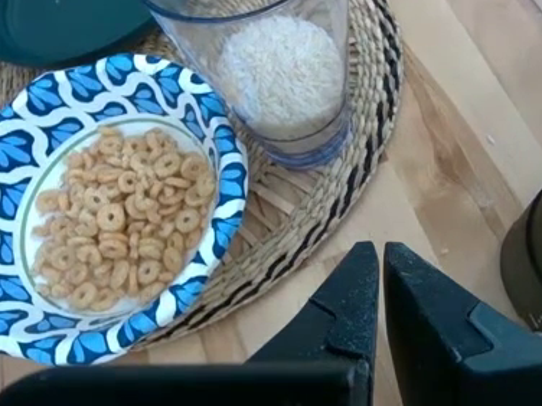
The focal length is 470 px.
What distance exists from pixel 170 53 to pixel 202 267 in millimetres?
185

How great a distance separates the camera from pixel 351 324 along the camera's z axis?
66mm

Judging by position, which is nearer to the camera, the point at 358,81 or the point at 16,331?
the point at 16,331

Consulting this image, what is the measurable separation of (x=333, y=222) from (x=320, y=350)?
0.713ft

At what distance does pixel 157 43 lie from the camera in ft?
1.16

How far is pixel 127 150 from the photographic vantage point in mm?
316

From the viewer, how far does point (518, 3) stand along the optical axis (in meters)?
0.30

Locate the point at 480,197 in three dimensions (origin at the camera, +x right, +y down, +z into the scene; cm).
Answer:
(12.3, -0.3, 26.1)

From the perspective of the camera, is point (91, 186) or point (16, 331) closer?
point (16, 331)

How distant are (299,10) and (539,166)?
0.603 ft

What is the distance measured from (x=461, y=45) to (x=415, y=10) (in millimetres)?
45

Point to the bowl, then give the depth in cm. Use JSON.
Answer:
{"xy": [101, 219], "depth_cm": 29.1}

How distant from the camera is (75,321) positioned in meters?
0.28

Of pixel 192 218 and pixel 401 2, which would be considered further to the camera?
pixel 401 2

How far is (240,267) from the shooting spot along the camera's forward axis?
0.920 feet

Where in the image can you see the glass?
(267, 46)

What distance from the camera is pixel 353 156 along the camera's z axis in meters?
0.28

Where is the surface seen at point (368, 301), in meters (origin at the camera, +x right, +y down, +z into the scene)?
(0.016, 0.016, 0.074)

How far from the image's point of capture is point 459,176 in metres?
0.27
